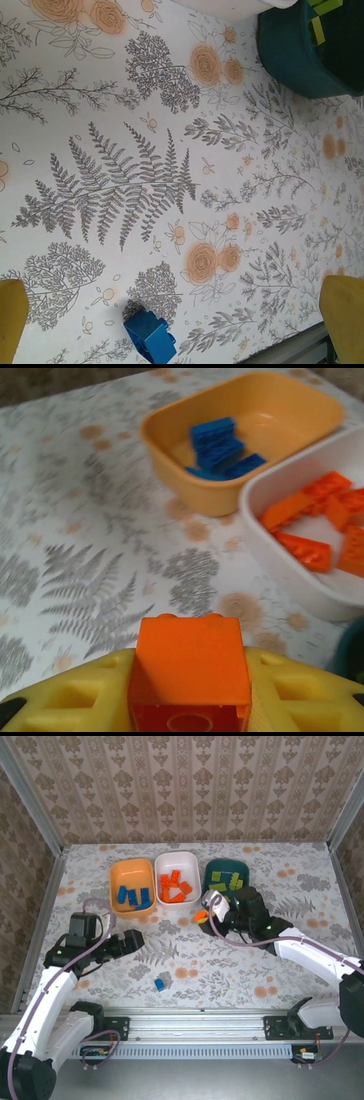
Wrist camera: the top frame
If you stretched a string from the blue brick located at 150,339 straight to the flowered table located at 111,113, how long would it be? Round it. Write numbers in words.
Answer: Seventeen centimetres
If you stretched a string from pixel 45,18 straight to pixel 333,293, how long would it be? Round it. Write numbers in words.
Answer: Twenty-three centimetres
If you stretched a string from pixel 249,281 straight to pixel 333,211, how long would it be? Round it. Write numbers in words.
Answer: Twenty-one centimetres
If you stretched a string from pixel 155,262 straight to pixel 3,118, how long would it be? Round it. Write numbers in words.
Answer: Sixteen centimetres
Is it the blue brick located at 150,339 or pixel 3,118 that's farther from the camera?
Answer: The blue brick located at 150,339
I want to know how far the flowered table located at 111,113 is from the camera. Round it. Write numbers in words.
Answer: Twenty-three centimetres
